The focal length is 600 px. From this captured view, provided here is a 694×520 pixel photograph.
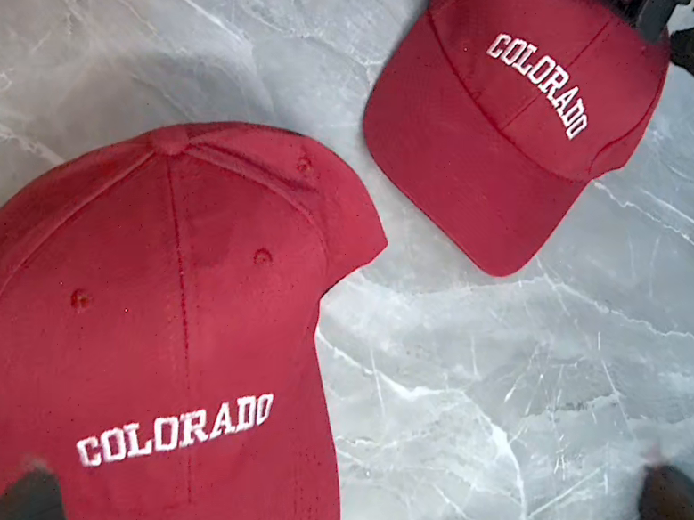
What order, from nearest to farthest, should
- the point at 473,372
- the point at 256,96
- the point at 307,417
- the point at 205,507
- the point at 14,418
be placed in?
the point at 14,418 < the point at 205,507 < the point at 307,417 < the point at 256,96 < the point at 473,372

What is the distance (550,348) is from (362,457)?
14.9cm

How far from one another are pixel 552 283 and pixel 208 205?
271 mm

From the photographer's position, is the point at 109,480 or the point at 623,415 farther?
the point at 623,415

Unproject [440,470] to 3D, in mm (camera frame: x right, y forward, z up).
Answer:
(54, 367, -111)

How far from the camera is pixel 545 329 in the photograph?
41.3 centimetres

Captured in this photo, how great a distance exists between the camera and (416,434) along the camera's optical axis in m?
0.365

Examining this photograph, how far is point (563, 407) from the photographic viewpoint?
40.8cm

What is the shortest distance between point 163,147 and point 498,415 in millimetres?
257

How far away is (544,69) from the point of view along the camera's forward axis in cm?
35.1

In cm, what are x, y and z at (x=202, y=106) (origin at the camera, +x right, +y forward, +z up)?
(-8.6, 34.7, 8.6)

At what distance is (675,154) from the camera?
500mm

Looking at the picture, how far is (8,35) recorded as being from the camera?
31.2cm

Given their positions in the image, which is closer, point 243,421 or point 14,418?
point 14,418

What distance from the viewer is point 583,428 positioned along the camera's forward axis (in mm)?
411

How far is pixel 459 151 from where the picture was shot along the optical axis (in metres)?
0.370

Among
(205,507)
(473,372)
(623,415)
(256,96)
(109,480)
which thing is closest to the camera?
(109,480)

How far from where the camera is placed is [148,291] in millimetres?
227

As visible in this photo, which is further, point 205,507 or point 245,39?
point 245,39

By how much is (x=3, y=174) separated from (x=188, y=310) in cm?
14.6

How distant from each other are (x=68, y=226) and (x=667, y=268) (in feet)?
1.406

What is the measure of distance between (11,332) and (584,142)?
315mm

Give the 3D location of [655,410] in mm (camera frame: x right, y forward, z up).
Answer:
(216, 437, -96)
